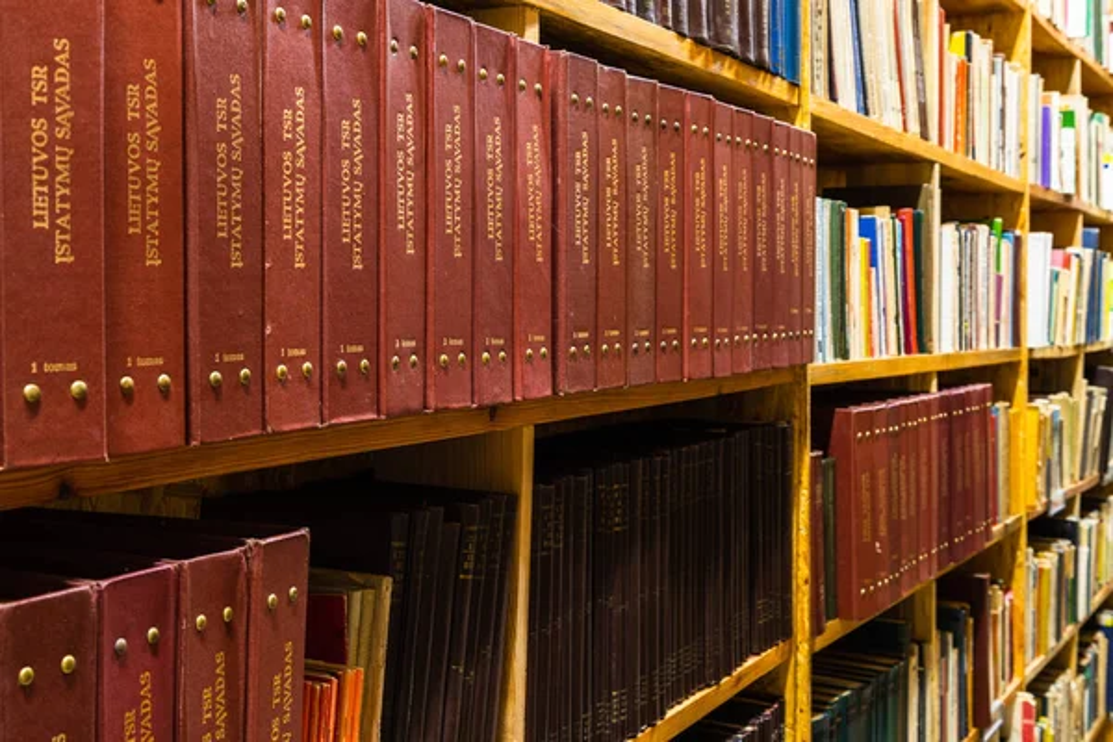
Q: Distance of the upper shelf at (898,149) from the lens, in meters?
A: about 3.80 metres
Q: Distance from the upper shelf at (898,149) to the wooden plank at (906,366), in meters?
A: about 0.46 metres
Q: How much distance separates the camera from the wooden plank at (906,366), in meters?
A: about 3.80 metres
